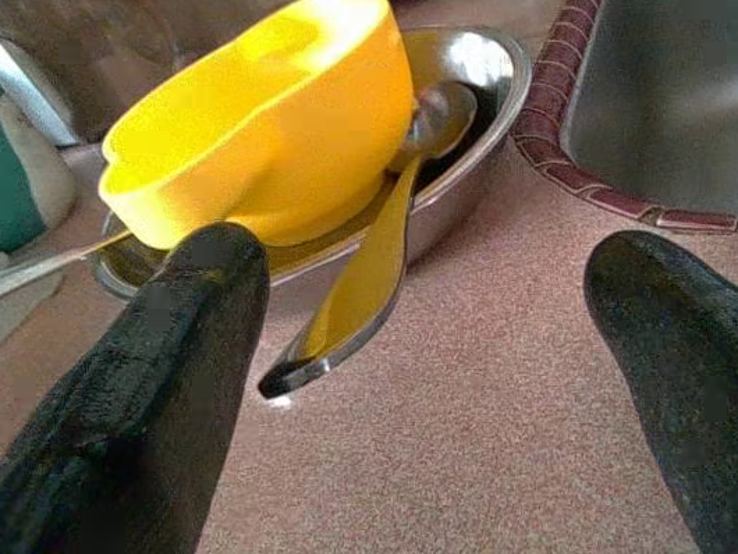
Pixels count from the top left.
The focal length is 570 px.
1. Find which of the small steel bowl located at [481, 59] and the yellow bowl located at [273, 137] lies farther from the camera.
The small steel bowl.
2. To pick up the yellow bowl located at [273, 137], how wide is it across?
9.6 centimetres.
